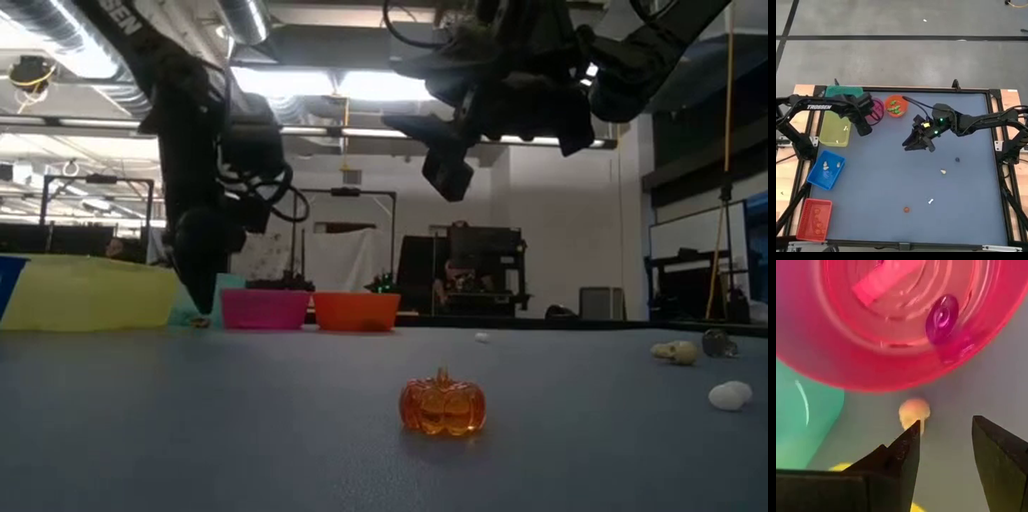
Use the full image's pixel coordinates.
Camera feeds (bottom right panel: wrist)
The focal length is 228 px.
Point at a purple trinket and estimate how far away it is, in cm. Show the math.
Location: (943, 317)
Edge pixels: (930, 341), (953, 296)
Span in pixels = sqrt((953 - 930)^2 + (341 - 296)^2) = 51 px
Real span ≈ 2.5 cm
Distance = focal length * real span / span in pixels = 228 * 2.5 / 51 = 11.2 cm
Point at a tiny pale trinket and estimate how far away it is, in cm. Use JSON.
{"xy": [914, 408], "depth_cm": 12.5}
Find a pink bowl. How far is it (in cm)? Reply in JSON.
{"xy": [875, 323], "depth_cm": 12.2}
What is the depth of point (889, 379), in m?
0.09
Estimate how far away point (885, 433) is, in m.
0.13
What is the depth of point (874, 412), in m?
0.13
